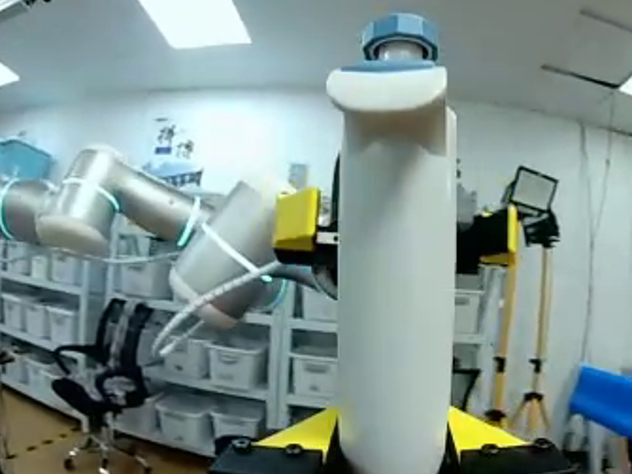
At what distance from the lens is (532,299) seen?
234.5 cm

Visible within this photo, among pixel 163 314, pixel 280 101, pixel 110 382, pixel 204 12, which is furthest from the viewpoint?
pixel 280 101

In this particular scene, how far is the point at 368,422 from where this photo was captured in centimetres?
7.2

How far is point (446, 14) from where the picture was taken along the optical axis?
1.864 m

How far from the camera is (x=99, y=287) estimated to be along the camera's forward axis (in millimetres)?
2463

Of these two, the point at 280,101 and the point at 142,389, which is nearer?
the point at 142,389

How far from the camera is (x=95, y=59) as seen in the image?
2643 millimetres

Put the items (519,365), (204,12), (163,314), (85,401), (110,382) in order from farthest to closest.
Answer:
(163,314), (519,365), (204,12), (110,382), (85,401)

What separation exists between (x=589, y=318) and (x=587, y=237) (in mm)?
601

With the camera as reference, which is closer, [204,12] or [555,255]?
[204,12]

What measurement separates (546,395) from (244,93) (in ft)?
10.372

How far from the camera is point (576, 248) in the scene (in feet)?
7.854

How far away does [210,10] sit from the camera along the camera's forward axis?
204.9 centimetres

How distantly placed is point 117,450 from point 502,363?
219.7 cm

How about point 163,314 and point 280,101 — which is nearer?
point 163,314

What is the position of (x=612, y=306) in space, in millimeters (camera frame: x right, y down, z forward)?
(2129, 488, 2274)

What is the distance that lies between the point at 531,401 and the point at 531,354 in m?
0.487

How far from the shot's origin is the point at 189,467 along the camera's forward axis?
6.544ft

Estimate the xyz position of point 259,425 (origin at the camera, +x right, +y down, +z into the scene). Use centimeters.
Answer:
(-36.1, 105.9, 208.7)

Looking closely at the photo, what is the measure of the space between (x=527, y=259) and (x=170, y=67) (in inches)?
117.71

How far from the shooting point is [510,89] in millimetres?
2444

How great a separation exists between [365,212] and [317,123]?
2.873 metres

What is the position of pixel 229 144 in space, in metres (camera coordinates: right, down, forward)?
(-0.668, -0.692, 2.906)
